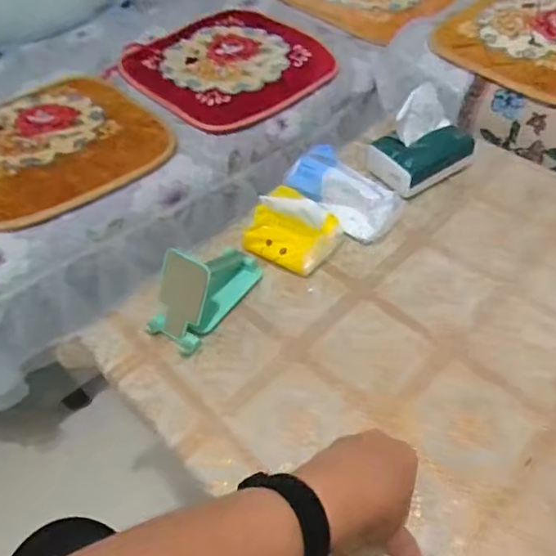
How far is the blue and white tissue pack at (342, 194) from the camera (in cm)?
66.0
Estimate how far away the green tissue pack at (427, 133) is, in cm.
68.5
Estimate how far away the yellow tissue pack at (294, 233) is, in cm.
63.0
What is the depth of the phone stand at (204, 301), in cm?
57.8
